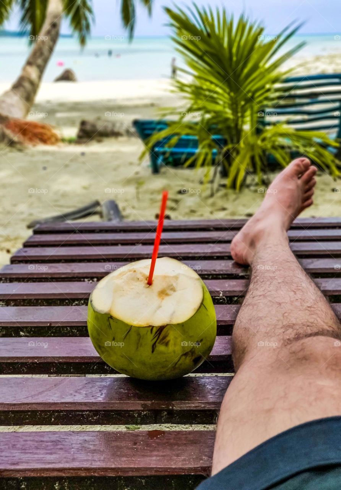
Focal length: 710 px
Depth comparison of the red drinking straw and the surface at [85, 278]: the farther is the surface at [85, 278].
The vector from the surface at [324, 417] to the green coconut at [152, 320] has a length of 26.0 cm.
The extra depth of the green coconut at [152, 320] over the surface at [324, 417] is 14.0 cm.
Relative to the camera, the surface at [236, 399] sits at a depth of 87.8 cm.
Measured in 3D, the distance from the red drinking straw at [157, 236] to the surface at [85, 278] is 45.5 cm.
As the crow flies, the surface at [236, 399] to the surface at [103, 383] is 22.0 cm.
